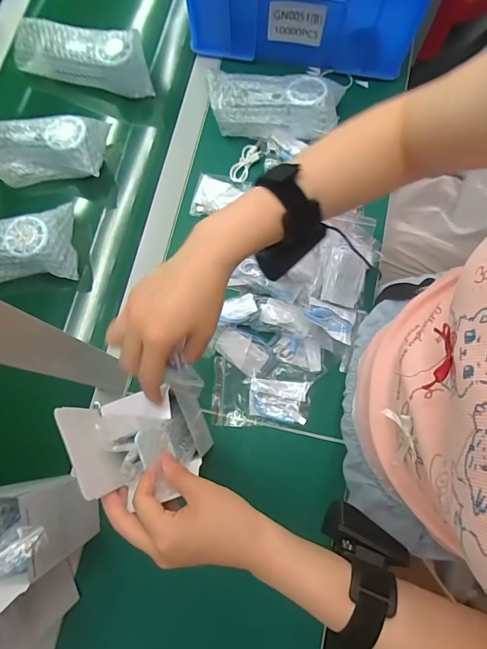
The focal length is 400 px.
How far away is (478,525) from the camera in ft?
0.622

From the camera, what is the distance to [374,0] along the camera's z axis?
0.524 m

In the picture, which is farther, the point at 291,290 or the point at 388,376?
the point at 291,290

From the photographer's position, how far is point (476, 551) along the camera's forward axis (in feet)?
0.625

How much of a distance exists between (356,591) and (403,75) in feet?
2.331

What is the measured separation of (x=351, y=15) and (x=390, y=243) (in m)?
0.669

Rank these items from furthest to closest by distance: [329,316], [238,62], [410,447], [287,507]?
[238,62] → [329,316] → [287,507] → [410,447]

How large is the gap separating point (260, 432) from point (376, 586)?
238 mm

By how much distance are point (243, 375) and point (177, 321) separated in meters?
0.232

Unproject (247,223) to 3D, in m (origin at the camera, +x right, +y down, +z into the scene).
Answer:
(0.003, -0.077, 0.307)

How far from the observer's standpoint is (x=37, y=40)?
1.954 ft

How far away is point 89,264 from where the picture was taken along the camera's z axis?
0.602 meters

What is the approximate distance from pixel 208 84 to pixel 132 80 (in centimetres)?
12.2

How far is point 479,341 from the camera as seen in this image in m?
0.206

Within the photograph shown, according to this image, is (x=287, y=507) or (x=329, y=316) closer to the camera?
(x=287, y=507)

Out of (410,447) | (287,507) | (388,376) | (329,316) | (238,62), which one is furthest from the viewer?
(238,62)

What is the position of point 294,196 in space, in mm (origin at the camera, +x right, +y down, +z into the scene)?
(39, -98, 307)

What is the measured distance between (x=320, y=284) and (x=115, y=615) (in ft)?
1.736

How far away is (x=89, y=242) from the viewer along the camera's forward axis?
0.612 meters

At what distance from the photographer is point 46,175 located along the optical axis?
1.928ft

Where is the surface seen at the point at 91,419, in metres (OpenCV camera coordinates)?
(-0.122, 0.077, 0.323)

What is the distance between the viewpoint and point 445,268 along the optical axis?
115.1 centimetres

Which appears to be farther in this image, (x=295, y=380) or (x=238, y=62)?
(x=238, y=62)
